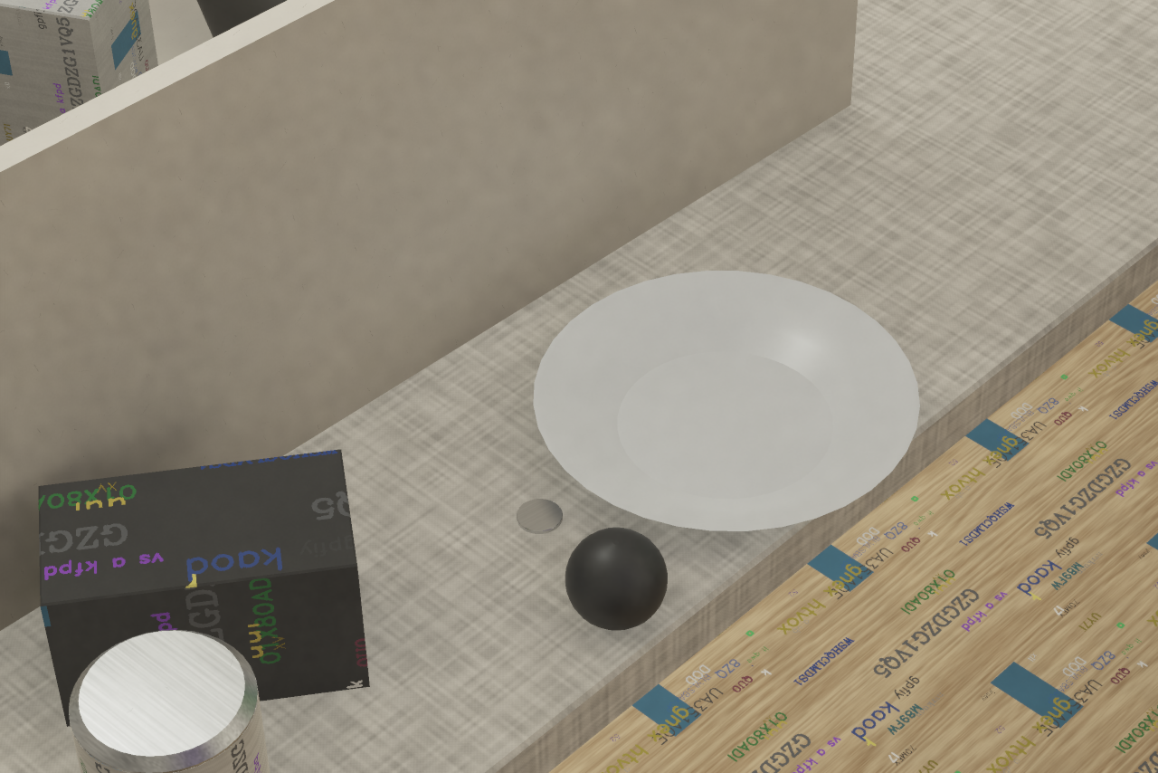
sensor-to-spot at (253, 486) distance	106.9 centimetres.
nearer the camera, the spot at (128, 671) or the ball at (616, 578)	The spot at (128, 671).
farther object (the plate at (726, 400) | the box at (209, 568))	The plate.
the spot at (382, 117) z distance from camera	112.1 centimetres.
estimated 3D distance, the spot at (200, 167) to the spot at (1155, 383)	154.7 centimetres.
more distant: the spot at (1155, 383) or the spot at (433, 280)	The spot at (1155, 383).
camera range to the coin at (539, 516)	115.4 centimetres.
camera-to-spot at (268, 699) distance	107.9 centimetres.
